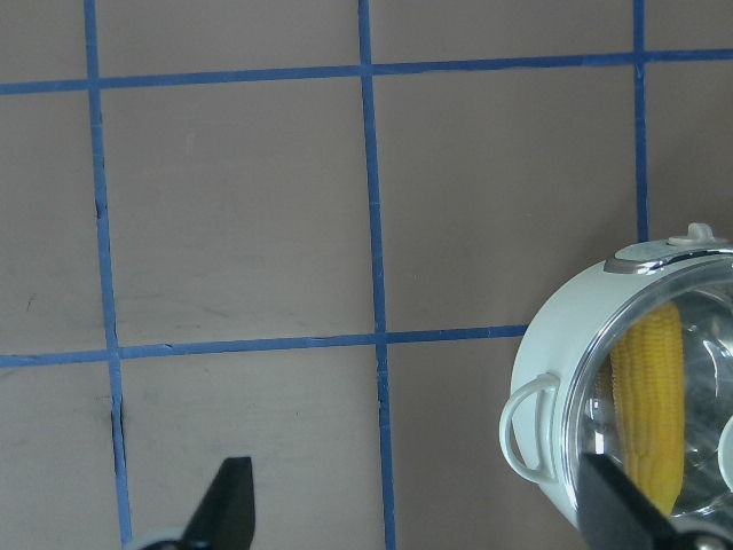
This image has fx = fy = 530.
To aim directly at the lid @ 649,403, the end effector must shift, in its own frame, down.
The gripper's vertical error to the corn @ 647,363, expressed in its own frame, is 31 millimetres down.
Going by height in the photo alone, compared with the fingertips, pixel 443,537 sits lower.
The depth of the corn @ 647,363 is 392 millimetres.
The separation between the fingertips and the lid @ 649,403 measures 308 millimetres.
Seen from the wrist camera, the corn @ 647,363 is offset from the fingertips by 193 millimetres to the right.
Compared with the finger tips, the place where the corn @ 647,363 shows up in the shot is higher.
